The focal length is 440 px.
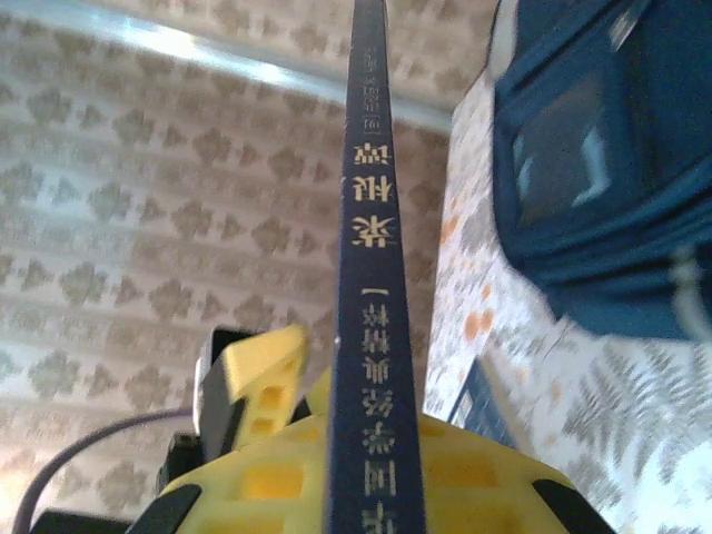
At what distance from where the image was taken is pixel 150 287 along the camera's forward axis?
70.3cm

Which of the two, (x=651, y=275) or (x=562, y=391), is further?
(x=562, y=391)

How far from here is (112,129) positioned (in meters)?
0.744

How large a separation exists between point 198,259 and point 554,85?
1.991 ft

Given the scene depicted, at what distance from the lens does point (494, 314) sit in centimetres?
53.2

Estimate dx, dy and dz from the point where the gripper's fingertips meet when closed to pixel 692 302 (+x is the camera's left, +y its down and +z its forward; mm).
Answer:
(-176, -17, 135)

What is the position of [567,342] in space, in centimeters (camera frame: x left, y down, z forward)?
(-19.0, 6.9, 39.4)

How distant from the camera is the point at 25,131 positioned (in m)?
0.712

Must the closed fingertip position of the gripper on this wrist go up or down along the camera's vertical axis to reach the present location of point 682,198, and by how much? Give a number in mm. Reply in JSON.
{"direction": "up", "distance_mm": 67}

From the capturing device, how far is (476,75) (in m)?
0.781

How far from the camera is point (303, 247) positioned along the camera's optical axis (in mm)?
775

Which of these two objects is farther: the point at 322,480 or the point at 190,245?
the point at 190,245

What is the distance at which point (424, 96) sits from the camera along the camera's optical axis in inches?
33.73

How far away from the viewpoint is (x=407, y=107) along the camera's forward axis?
85.6 centimetres

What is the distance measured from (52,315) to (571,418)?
72.0 centimetres

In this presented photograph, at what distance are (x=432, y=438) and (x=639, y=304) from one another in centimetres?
23.4

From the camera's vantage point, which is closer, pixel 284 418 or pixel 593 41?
pixel 284 418

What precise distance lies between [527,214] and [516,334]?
0.695 ft

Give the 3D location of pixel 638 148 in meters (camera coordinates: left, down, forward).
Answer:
(-0.142, -0.060, 0.220)

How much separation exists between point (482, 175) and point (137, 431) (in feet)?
2.123

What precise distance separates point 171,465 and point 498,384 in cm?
38.1

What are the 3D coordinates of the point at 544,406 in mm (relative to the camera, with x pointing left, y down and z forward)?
(-175, 132, 408)

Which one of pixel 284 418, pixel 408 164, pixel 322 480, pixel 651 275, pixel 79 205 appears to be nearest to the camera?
pixel 322 480

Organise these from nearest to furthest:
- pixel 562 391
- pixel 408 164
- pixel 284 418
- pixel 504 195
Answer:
pixel 284 418, pixel 504 195, pixel 562 391, pixel 408 164

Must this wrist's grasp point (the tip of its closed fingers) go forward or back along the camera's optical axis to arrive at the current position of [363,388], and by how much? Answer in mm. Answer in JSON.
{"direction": "back", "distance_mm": 35}

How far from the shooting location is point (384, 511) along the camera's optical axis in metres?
0.049

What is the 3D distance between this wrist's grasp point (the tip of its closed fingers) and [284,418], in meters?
0.101
